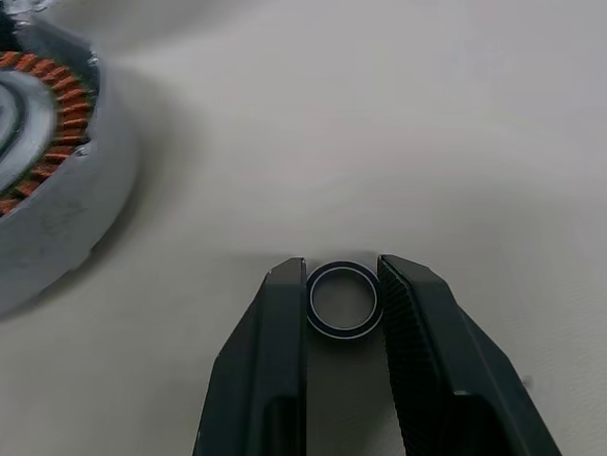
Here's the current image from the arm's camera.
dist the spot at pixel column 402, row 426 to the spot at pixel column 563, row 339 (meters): 0.051
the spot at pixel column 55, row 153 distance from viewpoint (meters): 0.104
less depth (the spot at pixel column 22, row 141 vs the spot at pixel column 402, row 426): spot at pixel column 402, row 426
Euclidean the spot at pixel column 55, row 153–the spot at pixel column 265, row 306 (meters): 0.074
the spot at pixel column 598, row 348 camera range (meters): 0.098
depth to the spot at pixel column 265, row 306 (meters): 0.071
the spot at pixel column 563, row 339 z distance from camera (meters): 0.099
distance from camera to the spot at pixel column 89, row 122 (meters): 0.111
